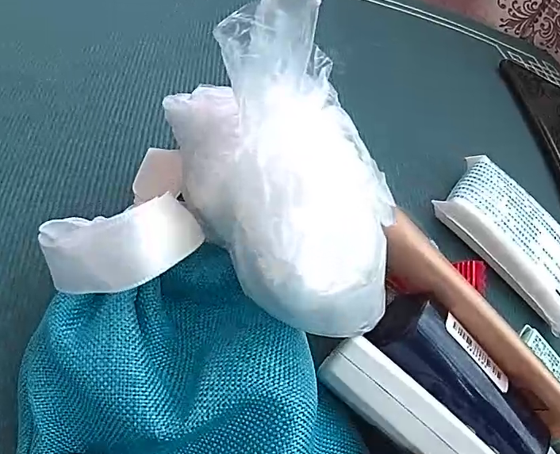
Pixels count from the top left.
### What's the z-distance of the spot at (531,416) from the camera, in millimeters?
128 mm

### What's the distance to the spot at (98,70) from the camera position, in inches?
8.3 in

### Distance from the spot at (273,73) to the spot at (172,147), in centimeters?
9.4 cm

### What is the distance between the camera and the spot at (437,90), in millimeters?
286 mm

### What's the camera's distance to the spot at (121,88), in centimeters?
20.6 cm

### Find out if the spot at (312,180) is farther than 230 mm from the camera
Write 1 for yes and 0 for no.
0

